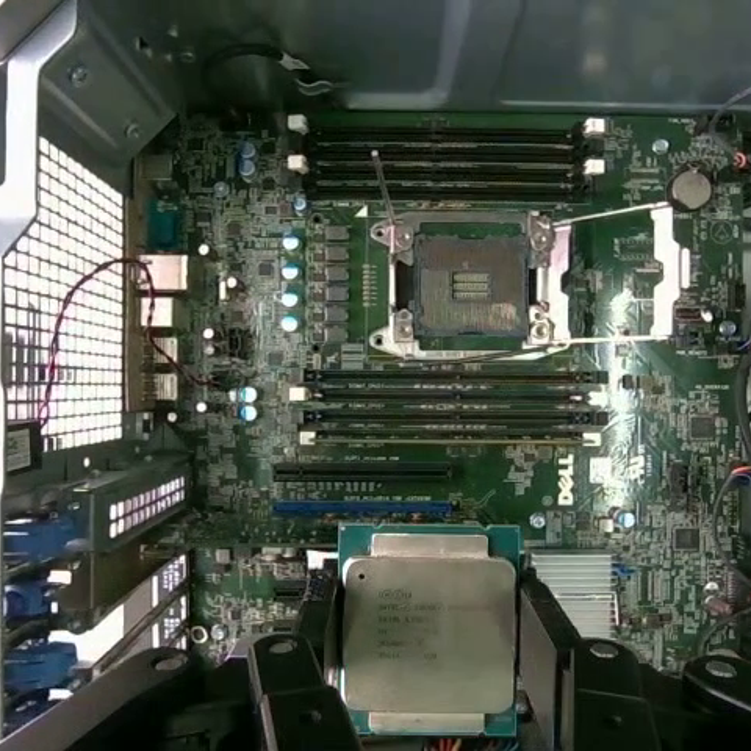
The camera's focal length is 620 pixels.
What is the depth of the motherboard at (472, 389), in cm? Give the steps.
Physical size ≈ 29.4 cm
Opposite edges: (153, 387), (729, 392)
Size in pixels = √((729 − 153)² + (392 − 387)²) = 576 px
Distance = focal length × physical size / size in pixels = 620 × 29.4 / 576 = 31.6 cm
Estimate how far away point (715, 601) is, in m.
0.317
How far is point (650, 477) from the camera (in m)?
0.321
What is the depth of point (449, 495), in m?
0.320
